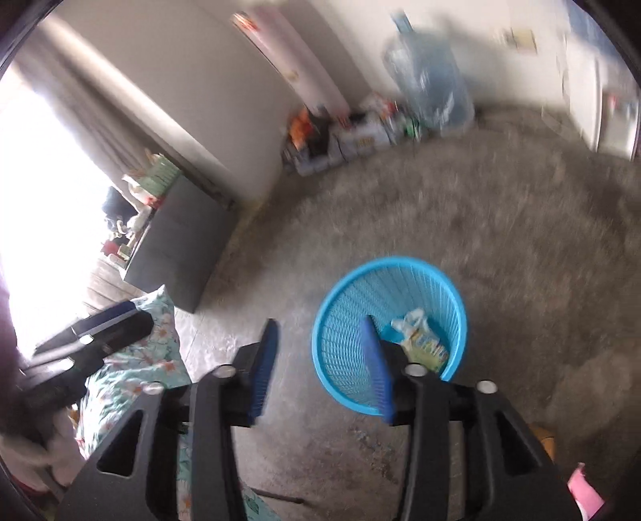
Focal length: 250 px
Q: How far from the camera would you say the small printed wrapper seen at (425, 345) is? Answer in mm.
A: 442
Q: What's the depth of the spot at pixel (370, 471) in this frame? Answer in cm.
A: 40.2
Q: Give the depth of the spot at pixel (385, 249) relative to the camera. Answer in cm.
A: 67.4
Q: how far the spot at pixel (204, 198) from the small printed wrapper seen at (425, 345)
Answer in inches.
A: 44.1
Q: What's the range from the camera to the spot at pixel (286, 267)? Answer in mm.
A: 869
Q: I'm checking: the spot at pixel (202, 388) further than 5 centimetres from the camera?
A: yes
